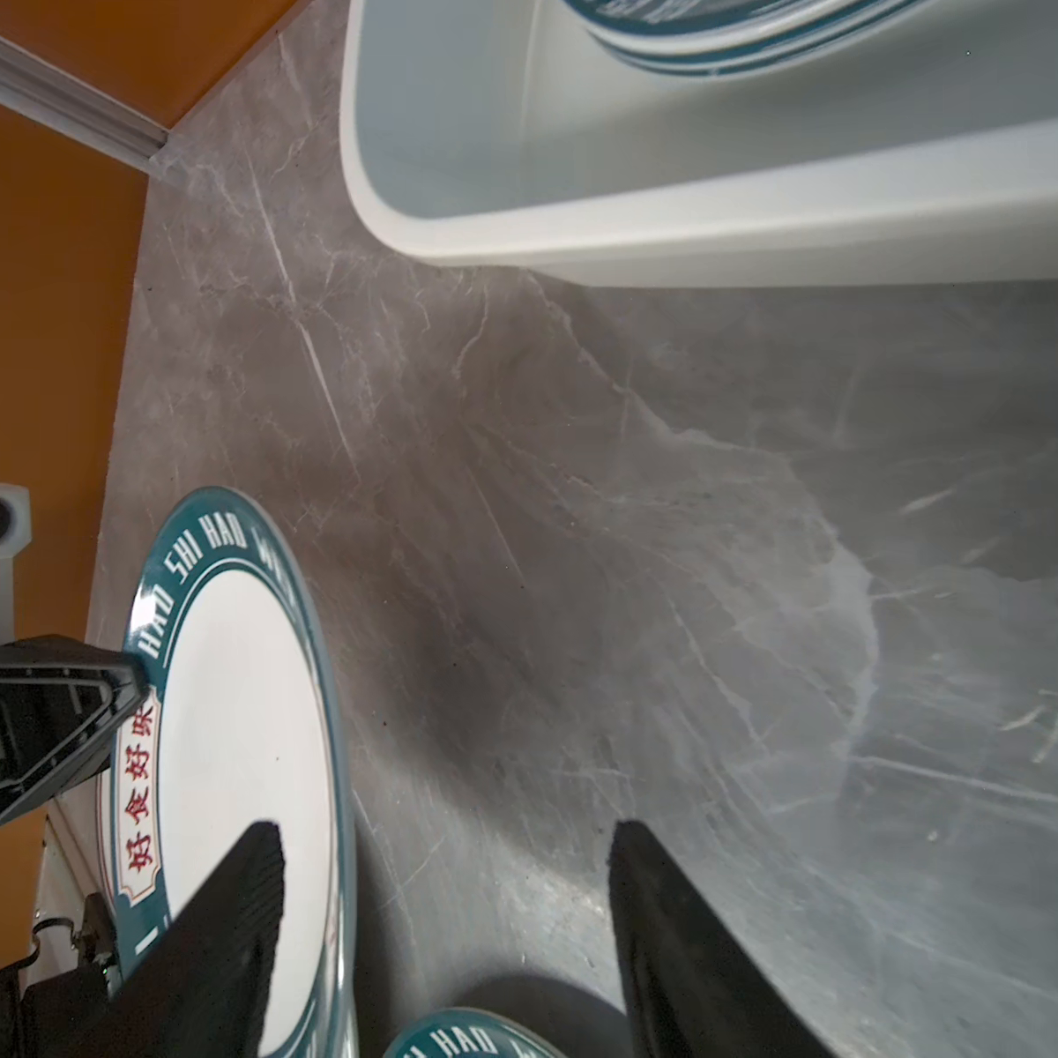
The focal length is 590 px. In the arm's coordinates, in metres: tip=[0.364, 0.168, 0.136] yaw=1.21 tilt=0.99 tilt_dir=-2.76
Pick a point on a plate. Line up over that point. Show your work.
Plate: pixel (230, 747)
Going straight down, the gripper lands at: (731, 750)
Gap right in the image ≈ -0.129 m
Gap up in the image ≈ -0.002 m
Image right, in the arm's axes = (cos(yaw), sin(yaw)) = (cos(1.21), sin(1.21)) = (0.353, 0.936)
Image up, in the arm's axes = (-sin(yaw), cos(yaw)) = (-0.936, 0.353)
Move = gap right × image right + gap up × image up = -0.129 × (0.353, 0.936) + (-0.002) × (-0.936, 0.353) = (-0.044, -0.121) m
Target = tip + move = (0.364, 0.168) + (-0.044, -0.121) = (0.320, 0.047) m
Length of the move = √((-0.044)² + (-0.121)²) = 0.129 m
Lined up before moving (within 0.02 m)? 0.129 ≥ 0.02, so no
